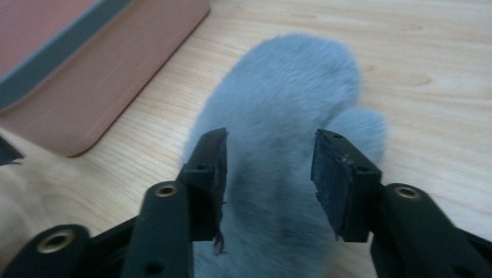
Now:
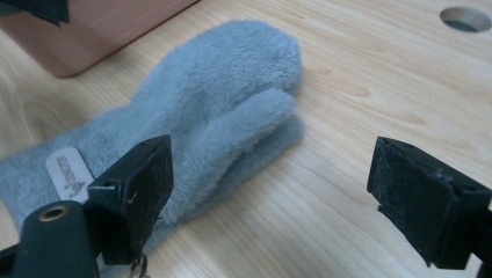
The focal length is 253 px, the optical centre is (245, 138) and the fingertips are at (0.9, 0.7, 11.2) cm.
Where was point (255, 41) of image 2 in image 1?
[305, 57]
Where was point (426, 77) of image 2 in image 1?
[487, 40]
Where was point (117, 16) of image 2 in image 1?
[118, 71]
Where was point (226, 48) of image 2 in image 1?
[279, 75]
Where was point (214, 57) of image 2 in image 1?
[272, 91]
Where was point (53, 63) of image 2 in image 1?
[63, 143]
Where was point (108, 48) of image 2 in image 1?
[117, 107]
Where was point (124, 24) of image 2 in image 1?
[128, 78]
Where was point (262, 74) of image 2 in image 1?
[330, 94]
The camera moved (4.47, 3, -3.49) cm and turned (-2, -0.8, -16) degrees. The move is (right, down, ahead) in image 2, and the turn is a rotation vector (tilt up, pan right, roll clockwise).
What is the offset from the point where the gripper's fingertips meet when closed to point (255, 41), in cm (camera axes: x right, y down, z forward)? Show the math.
Same point in image 1: (305, 57)
Lens distortion: small
Without the rotation = (305, 57) rotated by (2, 0.8, 16) degrees = (331, 67)
Parallax in x = 331 - 255 = 76 px
Pixels from centre = 331 - 245 = 86 px
Depth = (focal length * move right - pixels from centre * move ahead) / parallax = (253 * 4.47 - 86 * (-3.49)) / 76 = (1130.91 - (-300.14)) / 76 = 1431.05 / 76 = 18.8 cm
Right of the camera = (x - centre x) * depth / focal length = (255 - 245) * 18.8 / 253 = 0.7 cm
Down from the camera = (y - centre y) * depth / focal length = (41 - 138) * 18.8 / 253 = -7.2 cm
Offset = (right, down, depth) - fingertips = (0.7, -7.2, 18.8) - (0.9, 0.7, 11.2) = (-0.2, -7.9, 7.6) cm
If I closed now, would that point be between the fingertips? no
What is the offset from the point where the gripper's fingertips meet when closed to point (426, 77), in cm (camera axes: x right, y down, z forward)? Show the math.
Same point in image 1: (487, 40)
Lens distortion: small
Without the rotation = (487, 40) rotated by (2, 0.8, 16) degrees = (516, 102)
Parallax in x = 516 - 426 = 90 px
Pixels from centre = 516 - 245 = 271 px
Depth = (focal length * move right - pixels from centre * move ahead) / parallax = (253 * 4.47 - 271 * (-3.49)) / 90 = (1130.91 - (-945.79)) / 90 = 2076.7 / 90 = 23.1 cm
Right of the camera ~ 16.7 cm
Down from the camera ~ -5.7 cm
Offset = (right, down, depth) - fingertips = (16.7, -5.7, 23.1) - (0.9, 0.7, 11.2) = (15.8, -6.4, 11.9) cm
If I closed now, would that point be between the fingertips? no
